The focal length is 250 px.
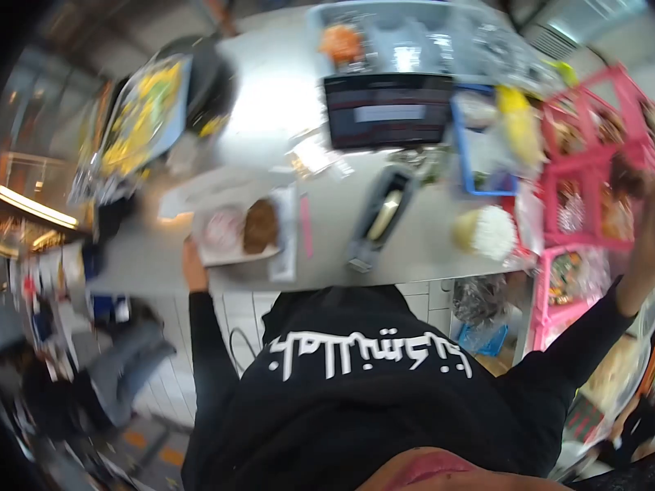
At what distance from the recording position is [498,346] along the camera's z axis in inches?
43.23

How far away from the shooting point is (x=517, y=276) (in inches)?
39.91

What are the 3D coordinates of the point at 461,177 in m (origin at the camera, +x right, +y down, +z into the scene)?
(0.287, -0.152, 0.479)

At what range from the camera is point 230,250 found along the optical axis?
19.85 inches

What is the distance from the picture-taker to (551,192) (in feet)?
1.406

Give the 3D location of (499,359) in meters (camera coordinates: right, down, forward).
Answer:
(0.979, 0.659, 1.093)

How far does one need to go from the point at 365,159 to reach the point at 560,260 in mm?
563

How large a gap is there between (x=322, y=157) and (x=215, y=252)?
0.964 ft

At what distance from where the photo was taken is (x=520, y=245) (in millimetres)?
452

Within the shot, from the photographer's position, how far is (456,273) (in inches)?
30.89

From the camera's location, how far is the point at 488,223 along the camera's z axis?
403mm

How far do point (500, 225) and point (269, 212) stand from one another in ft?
1.514

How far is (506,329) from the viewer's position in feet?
3.588

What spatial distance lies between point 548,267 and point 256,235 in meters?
0.684

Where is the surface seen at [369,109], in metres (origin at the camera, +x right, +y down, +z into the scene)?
(0.073, -0.255, 0.419)

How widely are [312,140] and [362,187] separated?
146 millimetres

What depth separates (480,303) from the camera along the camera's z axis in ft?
3.453

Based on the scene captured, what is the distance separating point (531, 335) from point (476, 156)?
1.675 ft
